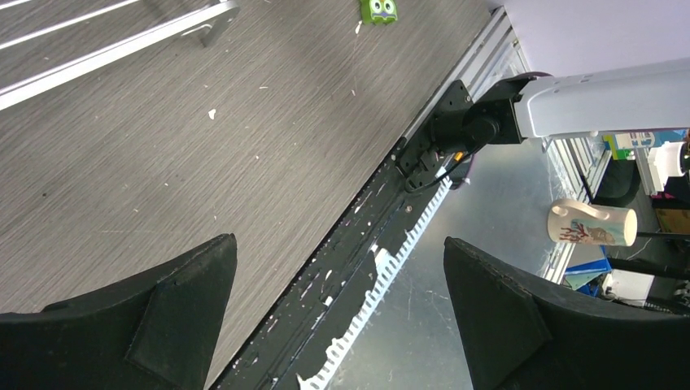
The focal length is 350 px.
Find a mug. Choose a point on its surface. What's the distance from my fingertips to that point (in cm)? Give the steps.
Where the fingertips would meet: pixel (339, 239), depth ≈ 14.9 cm
Mug: pixel (583, 223), depth ≈ 71.6 cm
Forward = object depth - fingertip depth = 71.6 - 14.9 = 56.7 cm
Right of the fingertips ≈ 49.2 cm
Down from the fingertips ≈ 3.7 cm
Distance = √(forward² + right² + down²) = √(56.7² + 49.2² + 3.7²) = 75.2 cm
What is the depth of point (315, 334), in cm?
43.3
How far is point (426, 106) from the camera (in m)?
0.541
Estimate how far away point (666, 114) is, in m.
0.319
